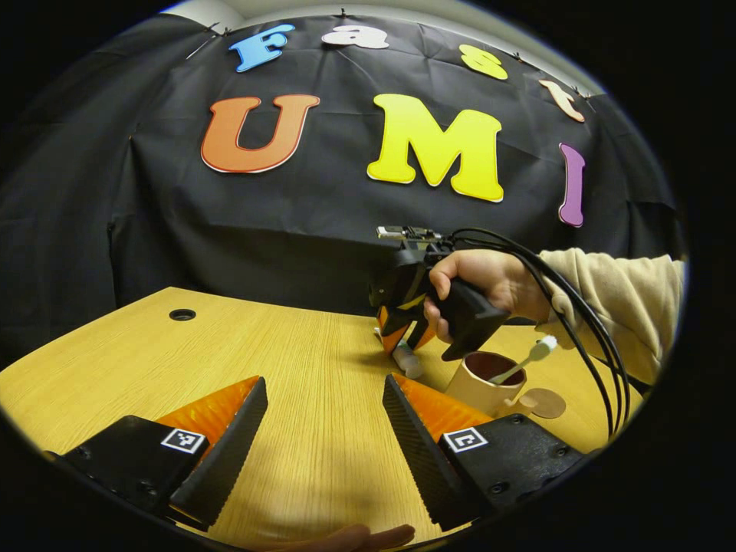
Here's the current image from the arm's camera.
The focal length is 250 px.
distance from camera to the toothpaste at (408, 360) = 321 mm
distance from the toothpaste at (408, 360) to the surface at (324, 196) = 397 mm
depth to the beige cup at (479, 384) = 174 mm
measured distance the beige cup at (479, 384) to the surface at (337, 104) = 666 mm
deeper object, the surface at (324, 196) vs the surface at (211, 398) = the surface at (324, 196)
